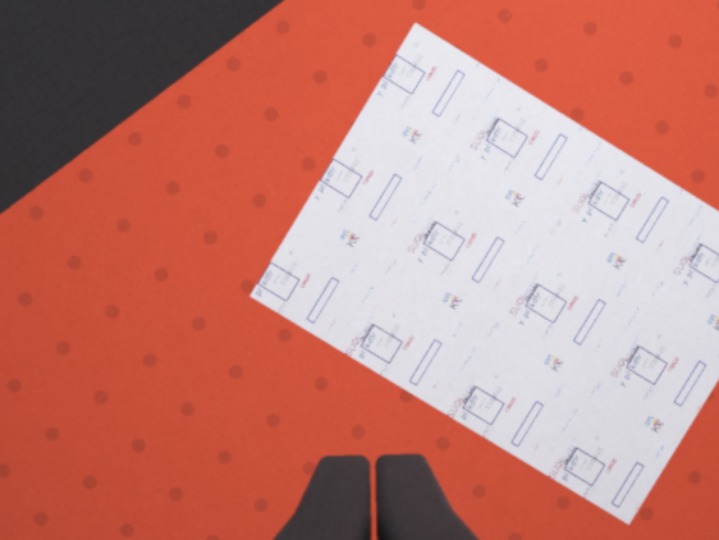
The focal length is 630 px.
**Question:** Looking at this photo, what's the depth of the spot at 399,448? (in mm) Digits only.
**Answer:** 417

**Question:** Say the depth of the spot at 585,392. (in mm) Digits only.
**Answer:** 415

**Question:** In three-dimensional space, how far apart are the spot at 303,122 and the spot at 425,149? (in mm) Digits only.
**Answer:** 82

